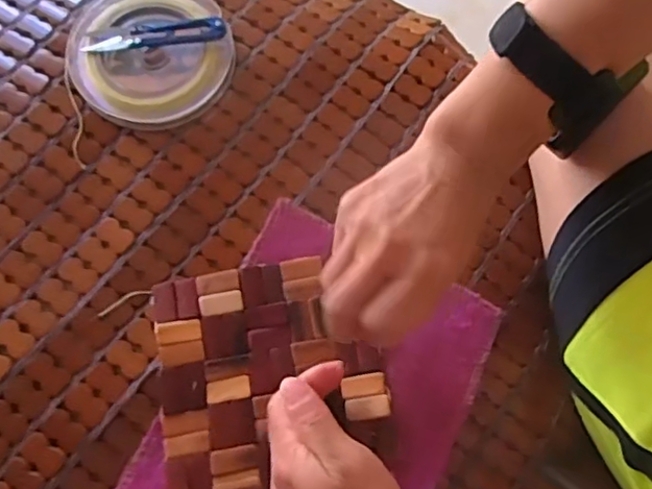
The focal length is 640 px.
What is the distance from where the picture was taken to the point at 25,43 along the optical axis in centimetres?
49.0

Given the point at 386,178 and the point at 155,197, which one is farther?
the point at 155,197

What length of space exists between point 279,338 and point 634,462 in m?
0.227

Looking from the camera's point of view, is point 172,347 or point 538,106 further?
point 172,347

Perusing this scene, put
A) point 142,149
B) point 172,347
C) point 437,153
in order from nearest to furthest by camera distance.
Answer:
point 437,153 → point 172,347 → point 142,149

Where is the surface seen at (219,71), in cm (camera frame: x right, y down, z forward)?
(-7.8, -12.8, 47.5)

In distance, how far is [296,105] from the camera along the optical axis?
473 mm

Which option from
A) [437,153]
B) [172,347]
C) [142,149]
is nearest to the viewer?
[437,153]

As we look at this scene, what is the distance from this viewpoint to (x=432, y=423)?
0.405 m

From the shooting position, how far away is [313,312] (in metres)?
0.421

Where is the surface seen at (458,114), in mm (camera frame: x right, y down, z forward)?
(72, -71, 343)

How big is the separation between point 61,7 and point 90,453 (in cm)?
33.4

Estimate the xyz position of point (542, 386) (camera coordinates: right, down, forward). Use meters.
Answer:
(0.150, 0.098, 0.436)

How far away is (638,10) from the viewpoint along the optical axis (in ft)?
0.953

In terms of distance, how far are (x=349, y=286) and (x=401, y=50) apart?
22.6 centimetres

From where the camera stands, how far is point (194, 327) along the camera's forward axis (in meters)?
0.416

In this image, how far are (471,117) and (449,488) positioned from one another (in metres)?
0.229

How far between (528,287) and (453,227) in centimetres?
14.7

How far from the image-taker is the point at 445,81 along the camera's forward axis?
0.471 metres

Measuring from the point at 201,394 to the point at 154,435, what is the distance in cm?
3.7

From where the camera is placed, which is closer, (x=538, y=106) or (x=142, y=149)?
(x=538, y=106)

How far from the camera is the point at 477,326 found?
1.411 ft

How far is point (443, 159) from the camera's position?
1.153ft
